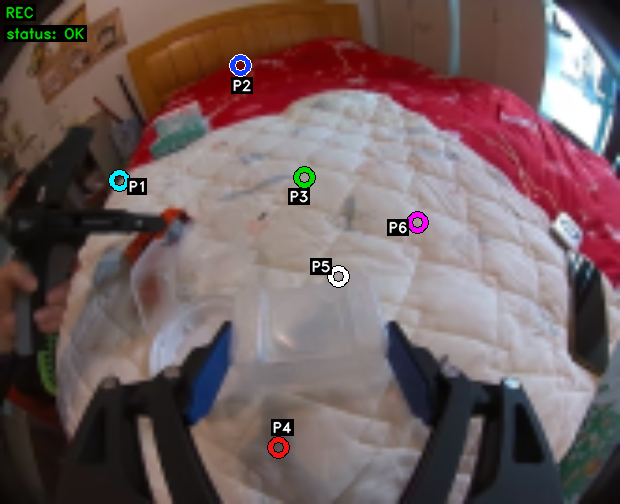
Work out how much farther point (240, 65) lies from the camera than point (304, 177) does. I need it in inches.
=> 29.1
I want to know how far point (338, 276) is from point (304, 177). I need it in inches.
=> 6.3
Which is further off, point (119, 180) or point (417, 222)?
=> point (119, 180)
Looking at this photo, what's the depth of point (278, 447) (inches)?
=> 4.5
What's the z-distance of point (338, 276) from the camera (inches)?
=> 7.5
